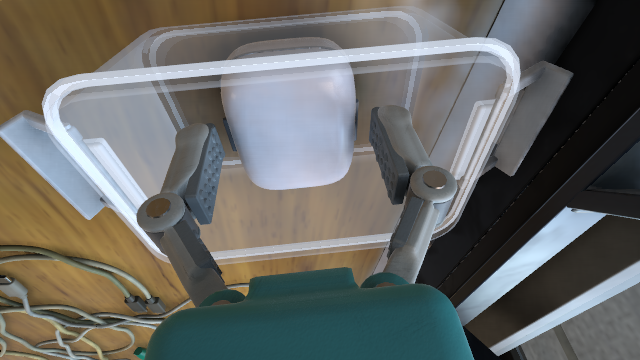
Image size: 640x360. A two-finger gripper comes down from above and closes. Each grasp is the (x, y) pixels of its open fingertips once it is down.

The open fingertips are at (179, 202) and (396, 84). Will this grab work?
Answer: No

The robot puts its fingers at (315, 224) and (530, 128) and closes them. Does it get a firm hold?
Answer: Yes

